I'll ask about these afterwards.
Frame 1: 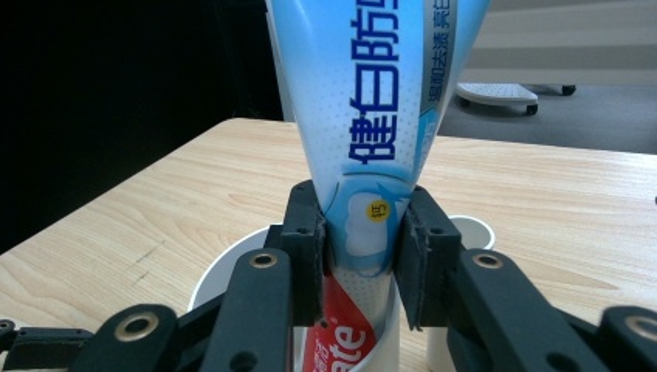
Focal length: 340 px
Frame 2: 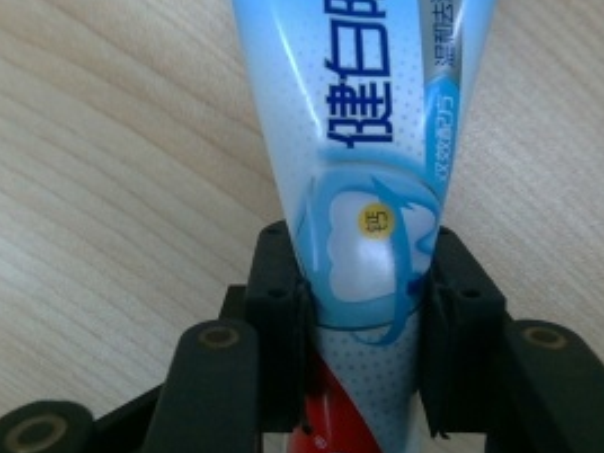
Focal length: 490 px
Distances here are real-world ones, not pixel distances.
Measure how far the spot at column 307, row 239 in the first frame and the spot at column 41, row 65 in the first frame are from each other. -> 135.9 cm.
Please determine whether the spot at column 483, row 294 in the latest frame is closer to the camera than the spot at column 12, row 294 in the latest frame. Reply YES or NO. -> YES.
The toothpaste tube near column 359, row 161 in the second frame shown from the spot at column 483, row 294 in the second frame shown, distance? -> 2.7 cm.
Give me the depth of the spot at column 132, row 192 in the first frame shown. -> 39.2 cm.
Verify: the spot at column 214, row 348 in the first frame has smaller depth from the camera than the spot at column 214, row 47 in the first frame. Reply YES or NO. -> YES.
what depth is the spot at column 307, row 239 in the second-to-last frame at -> 7.4 cm.
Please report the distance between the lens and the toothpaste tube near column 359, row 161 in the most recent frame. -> 7.4 cm.
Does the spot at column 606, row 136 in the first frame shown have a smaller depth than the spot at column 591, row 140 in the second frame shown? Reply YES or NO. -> NO.
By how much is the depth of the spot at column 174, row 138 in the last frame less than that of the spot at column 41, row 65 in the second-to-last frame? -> 91.6 cm.
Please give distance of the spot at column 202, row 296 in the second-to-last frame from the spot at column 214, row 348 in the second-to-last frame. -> 6.6 cm.
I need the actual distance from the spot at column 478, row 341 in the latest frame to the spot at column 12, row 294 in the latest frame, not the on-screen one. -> 11.5 cm.
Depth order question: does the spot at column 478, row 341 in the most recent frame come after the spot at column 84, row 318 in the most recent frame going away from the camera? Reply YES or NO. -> NO.
